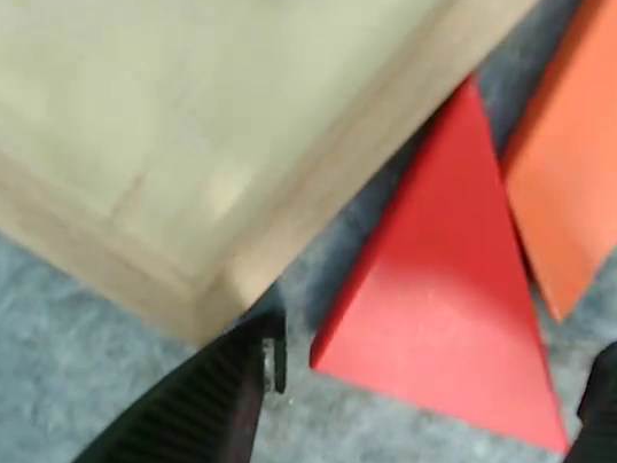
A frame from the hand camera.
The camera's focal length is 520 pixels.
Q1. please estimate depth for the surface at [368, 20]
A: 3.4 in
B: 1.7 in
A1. A: 3.4 in

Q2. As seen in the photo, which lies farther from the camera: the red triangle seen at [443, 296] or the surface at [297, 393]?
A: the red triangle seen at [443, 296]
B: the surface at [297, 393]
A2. B: the surface at [297, 393]

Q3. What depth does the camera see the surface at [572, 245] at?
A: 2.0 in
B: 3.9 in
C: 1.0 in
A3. B: 3.9 in

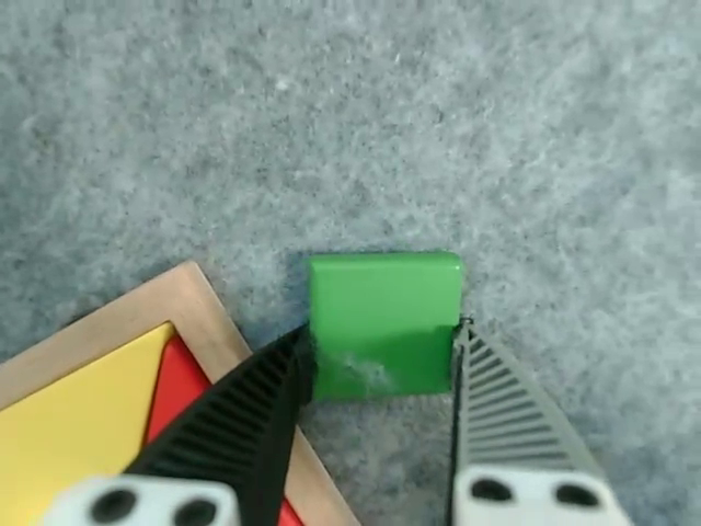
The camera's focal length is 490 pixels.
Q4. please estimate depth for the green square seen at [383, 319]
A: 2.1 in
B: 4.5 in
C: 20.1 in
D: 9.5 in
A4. B: 4.5 in

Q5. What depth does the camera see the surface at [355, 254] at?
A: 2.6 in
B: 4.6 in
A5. B: 4.6 in

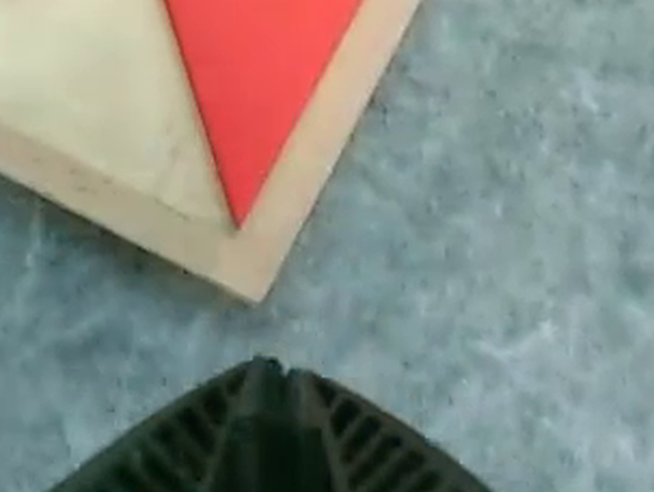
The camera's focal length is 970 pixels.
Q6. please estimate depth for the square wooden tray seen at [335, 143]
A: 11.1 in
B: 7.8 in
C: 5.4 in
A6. B: 7.8 in

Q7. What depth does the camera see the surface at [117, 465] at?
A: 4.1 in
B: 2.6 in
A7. A: 4.1 in

